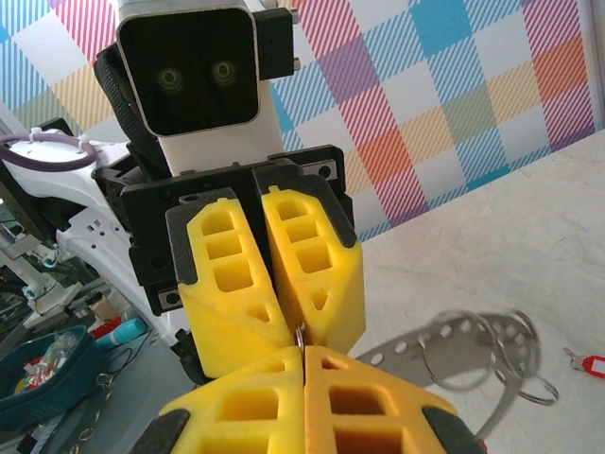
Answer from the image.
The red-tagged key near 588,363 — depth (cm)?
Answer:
35.2 centimetres
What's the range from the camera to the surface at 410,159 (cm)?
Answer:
73.1 centimetres
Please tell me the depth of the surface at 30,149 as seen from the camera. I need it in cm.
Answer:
36.9 centimetres
